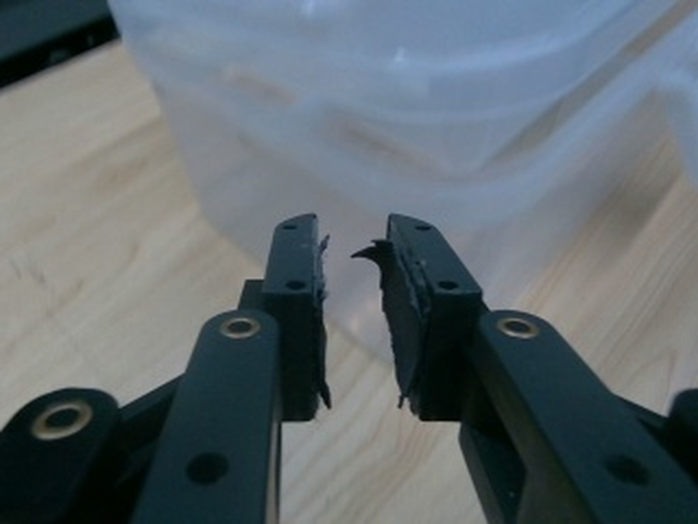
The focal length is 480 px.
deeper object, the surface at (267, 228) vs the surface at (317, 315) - The surface at (267, 228)
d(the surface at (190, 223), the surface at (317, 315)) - 19.7 cm
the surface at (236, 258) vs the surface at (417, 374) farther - The surface at (236, 258)
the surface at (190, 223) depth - 26.1 cm
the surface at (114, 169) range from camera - 29.6 cm
